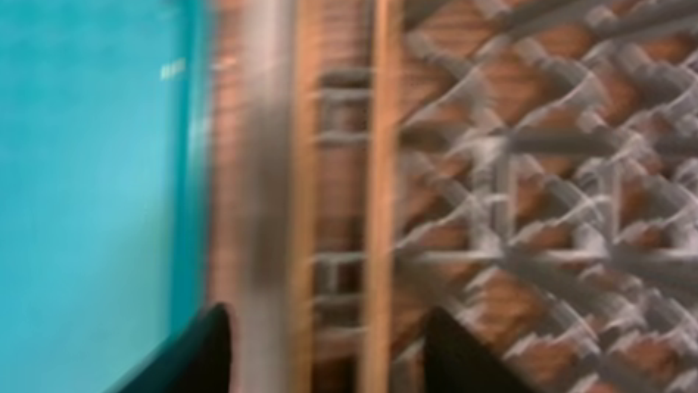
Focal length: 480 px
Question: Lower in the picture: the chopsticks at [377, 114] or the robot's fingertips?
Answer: In the picture, the robot's fingertips appear lower than the chopsticks at [377, 114].

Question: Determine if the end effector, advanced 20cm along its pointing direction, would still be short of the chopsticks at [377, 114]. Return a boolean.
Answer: False

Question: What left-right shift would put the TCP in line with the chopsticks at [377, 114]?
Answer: Probably 0.022m to the right.

